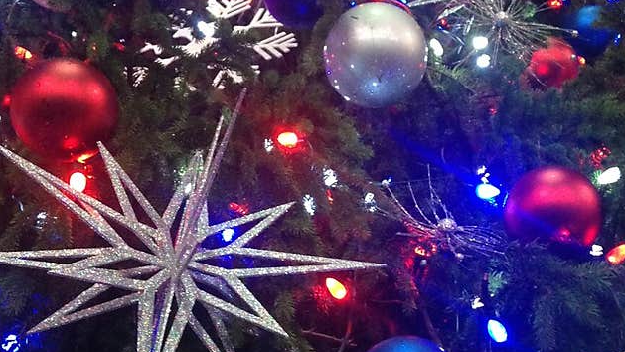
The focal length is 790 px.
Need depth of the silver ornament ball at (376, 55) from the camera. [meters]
0.913 meters
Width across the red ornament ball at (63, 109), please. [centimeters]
10.9 centimeters
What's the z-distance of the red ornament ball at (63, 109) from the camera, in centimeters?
78.2 centimeters
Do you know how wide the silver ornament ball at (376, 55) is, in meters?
0.124 meters
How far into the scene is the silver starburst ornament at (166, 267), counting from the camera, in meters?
0.733 meters
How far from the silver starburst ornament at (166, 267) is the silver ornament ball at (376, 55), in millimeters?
364 millimeters
